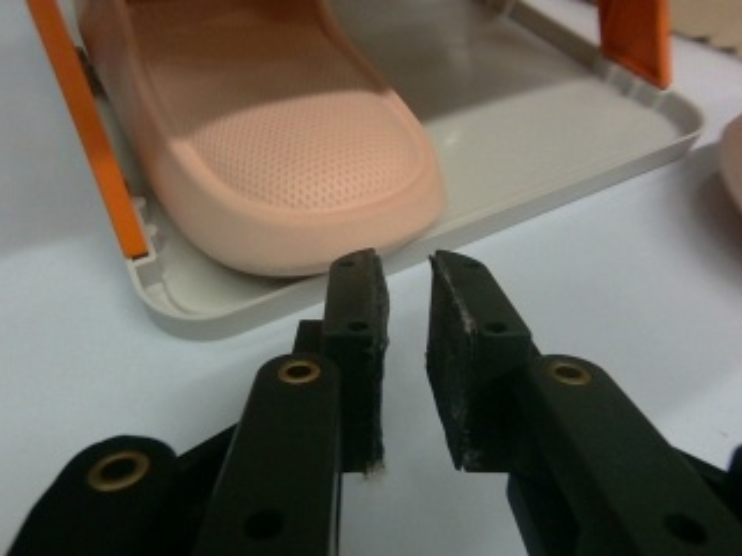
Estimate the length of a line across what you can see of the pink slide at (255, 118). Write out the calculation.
Actual size: about 8.8 cm
Opposite edges: (144, 171), (368, 65)
Apparent size = sqrt((368 - 144)^2 + (171 - 65)^2) = 248 px
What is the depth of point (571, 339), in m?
0.156
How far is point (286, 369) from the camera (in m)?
0.073
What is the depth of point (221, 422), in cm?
13.4
